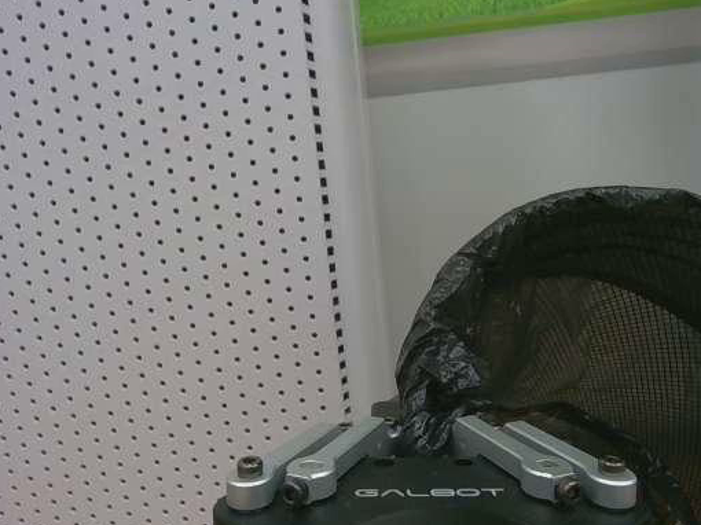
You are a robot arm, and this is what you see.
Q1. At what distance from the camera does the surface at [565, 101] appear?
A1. about 89.3 cm

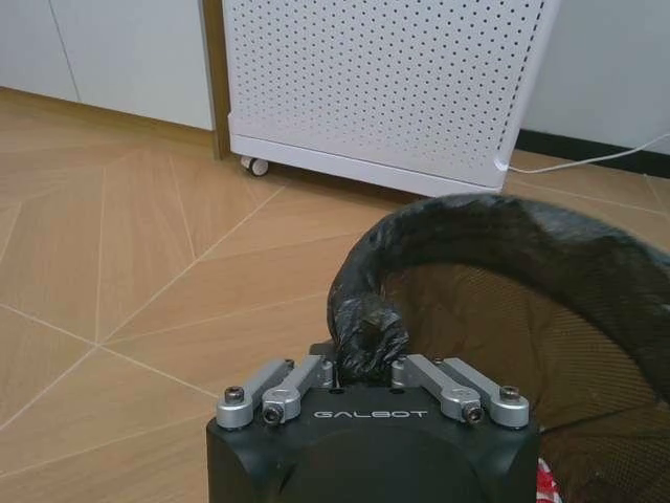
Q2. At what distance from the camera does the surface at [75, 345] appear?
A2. about 50.6 cm

